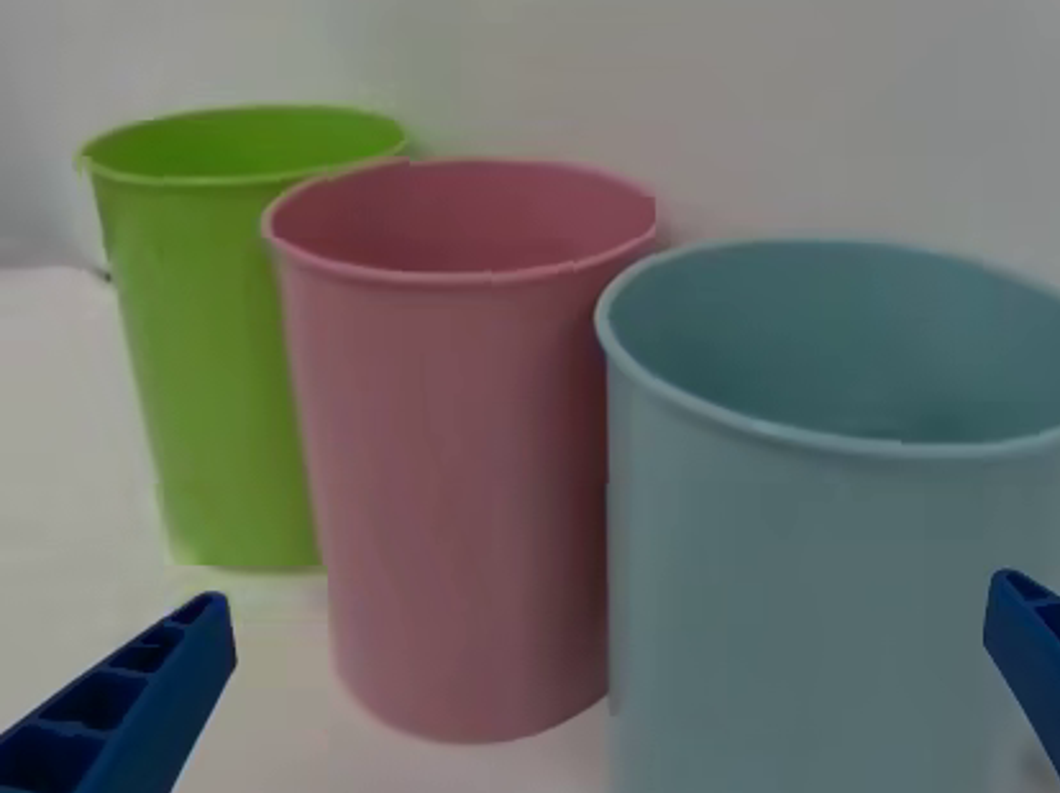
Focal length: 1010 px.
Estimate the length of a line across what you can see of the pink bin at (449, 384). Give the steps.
Actual span: about 26.5 cm
Edges: (459, 159), (459, 740)
Span in the image = 740 - 159 = 581 px
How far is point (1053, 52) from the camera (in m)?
0.346
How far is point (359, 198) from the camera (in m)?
0.465
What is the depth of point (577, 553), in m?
0.416
